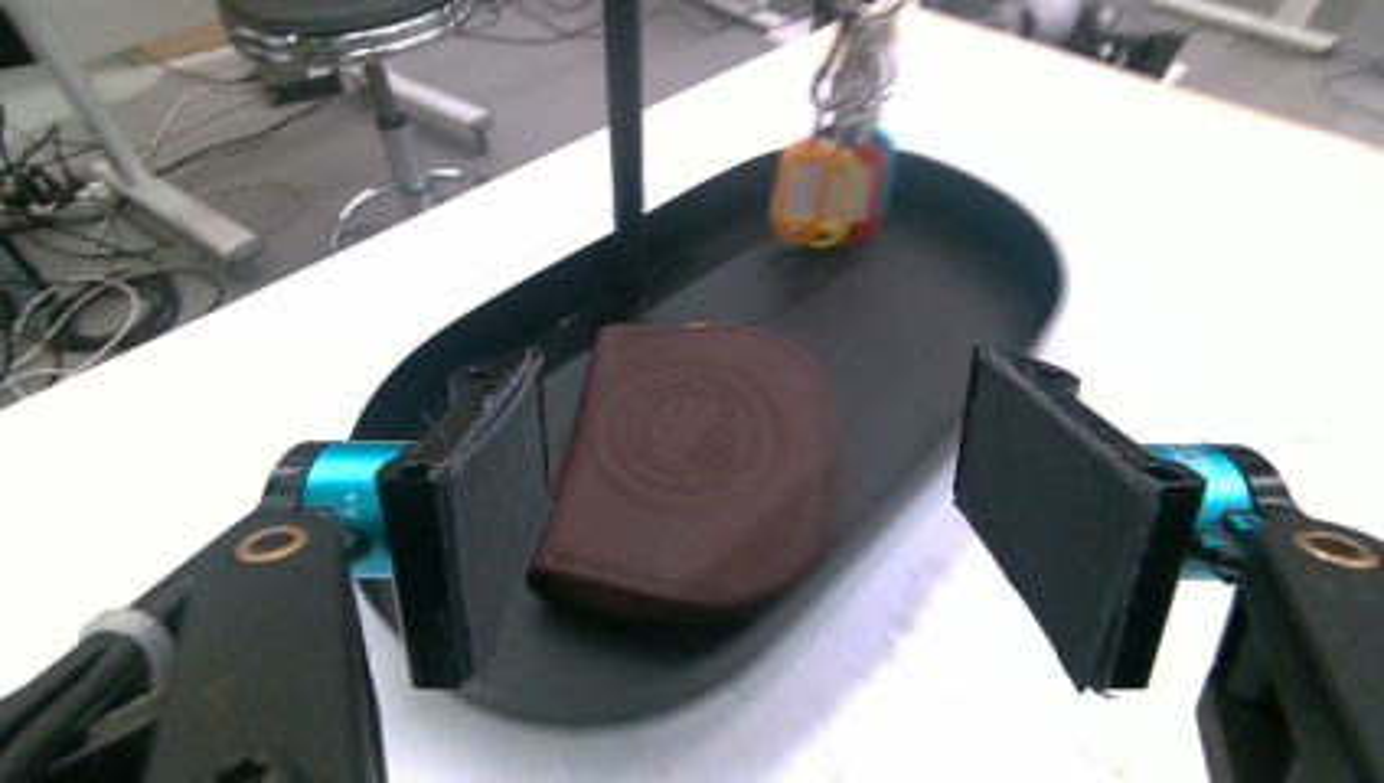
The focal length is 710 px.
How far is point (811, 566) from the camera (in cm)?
19.8
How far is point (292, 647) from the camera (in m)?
0.055
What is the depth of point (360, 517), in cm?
8.1
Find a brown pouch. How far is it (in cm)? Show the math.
Location: (693, 504)
Edges: (571, 439), (834, 518)
Apparent size = √((834 − 571)² + (518 − 439)²) = 275 px
Physical size ≈ 8.4 cm
Depth = focal length × physical size / apparent size = 710 × 8.4 / 275 = 21.7 cm
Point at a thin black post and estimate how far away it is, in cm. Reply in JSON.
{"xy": [621, 44], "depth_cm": 22.2}
